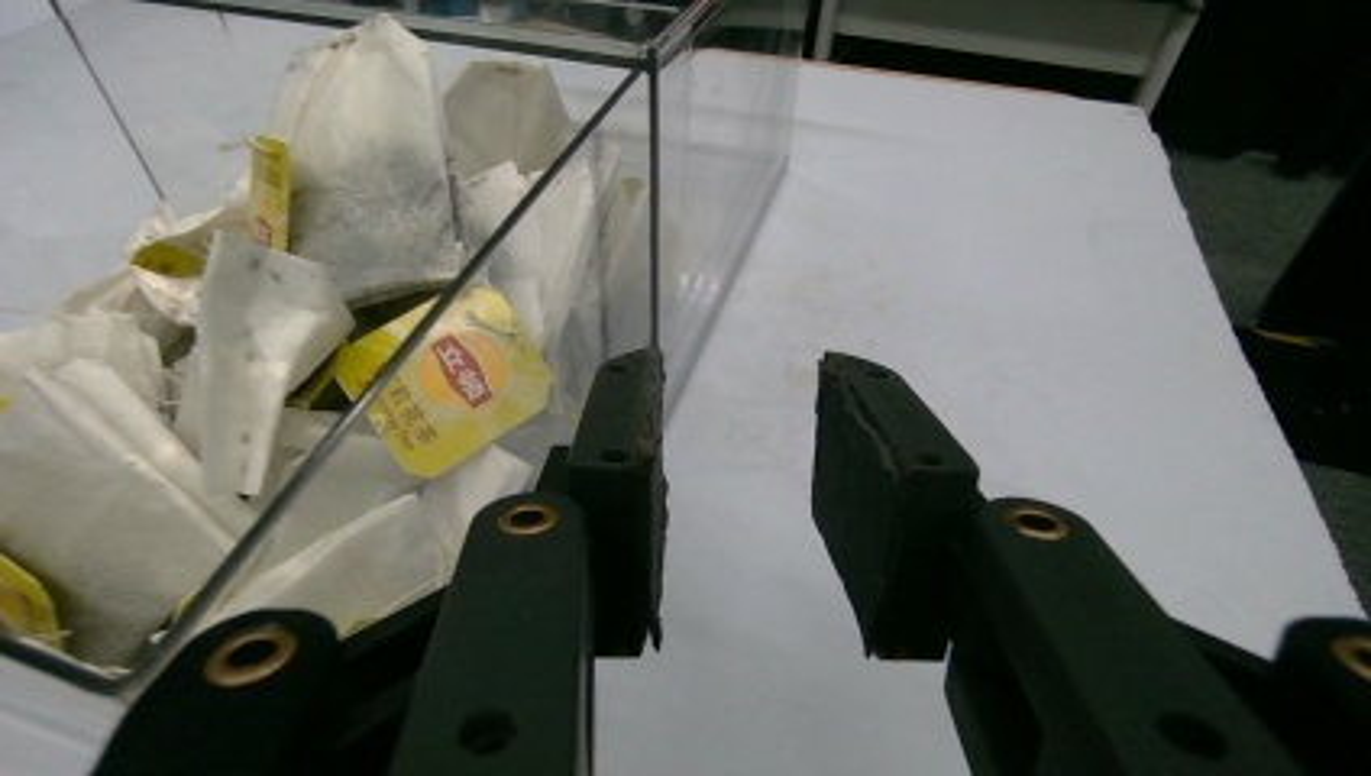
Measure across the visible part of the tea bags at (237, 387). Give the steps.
True span ≈ 3.6 cm
Opposite edges: (203, 467), (295, 256)
Span in the image = sqrt((295 - 203)^2 + (467 - 256)^2) = 230 px
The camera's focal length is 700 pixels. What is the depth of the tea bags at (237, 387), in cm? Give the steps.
Depth = focal length * true span / span in the image = 700 * 3.6 / 230 = 11.0 cm
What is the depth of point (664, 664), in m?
0.16
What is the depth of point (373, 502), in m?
0.09
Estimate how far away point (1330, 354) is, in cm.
110.8
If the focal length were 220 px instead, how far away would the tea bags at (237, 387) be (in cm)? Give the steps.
Depth = focal length * true span / span in the image = 220 * 3.6 / 230 = 3.4 cm
